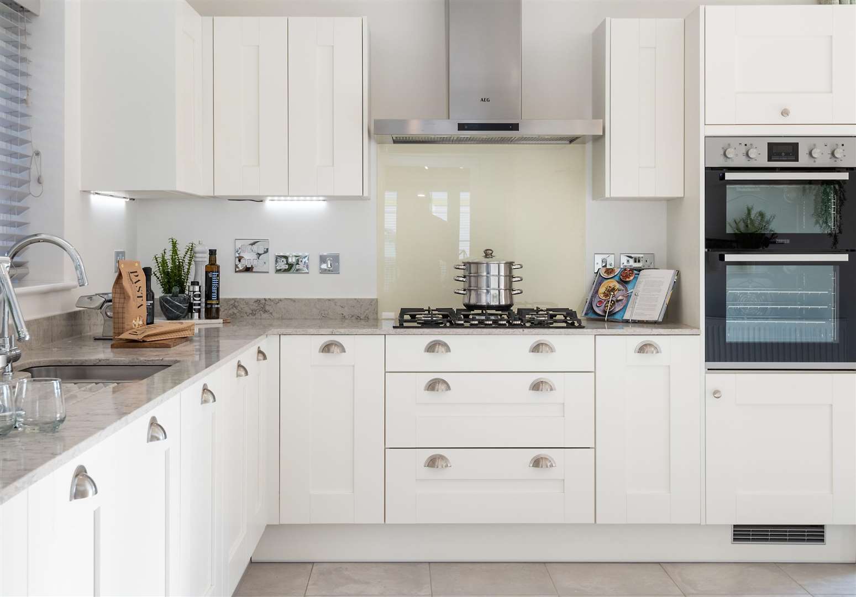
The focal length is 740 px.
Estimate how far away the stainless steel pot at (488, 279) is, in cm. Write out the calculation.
Edge pixels: (454, 278), (522, 278)
Real span: about 29.6 cm
Span in pixels = 522 - 454 = 68 px
Depth = focal length * real span / span in pixels = 740 * 29.6 / 68 = 322.1 cm
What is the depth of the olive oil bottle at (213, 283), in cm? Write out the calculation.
Edge pixels: (212, 249), (211, 319)
Real span: about 31.9 cm
Span in pixels = sqrt((212 - 211)^2 + (319 - 249)^2) = 70 px
Depth = focal length * real span / span in pixels = 740 * 31.9 / 70 = 337.2 cm
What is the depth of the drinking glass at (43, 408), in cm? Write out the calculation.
Edge pixels: (40, 378), (40, 431)
Real span: about 8.9 cm
Span in pixels = 431 - 378 = 53 px
Depth = focal length * real span / span in pixels = 740 * 8.9 / 53 = 124.3 cm
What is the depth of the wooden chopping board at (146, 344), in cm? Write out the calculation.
Edge pixels: (110, 344), (187, 341)
Real span: about 26.2 cm
Span in pixels = sqrt((187 - 110)^2 + (344 - 341)^2) = 77 px
Depth = focal length * real span / span in pixels = 740 * 26.2 / 77 = 251.8 cm
